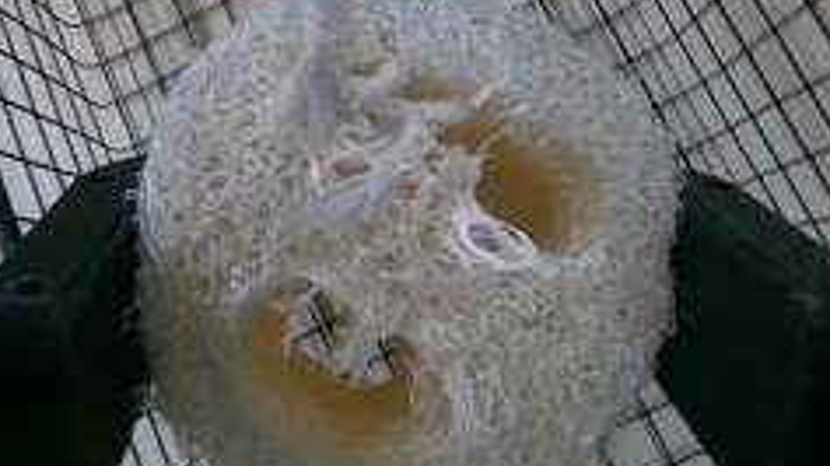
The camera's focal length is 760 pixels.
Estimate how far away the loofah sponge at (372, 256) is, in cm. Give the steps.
Physical size ≈ 5.6 cm
Opposite edges: (141, 243), (666, 274)
Size in pixels = sqrt((666 - 141)^2 + (274 - 243)^2) = 526 px
Distance = focal length * physical size / size in pixels = 760 * 5.6 / 526 = 8.1 cm
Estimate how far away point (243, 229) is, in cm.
7.7
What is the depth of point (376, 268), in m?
0.076
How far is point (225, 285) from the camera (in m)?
0.077
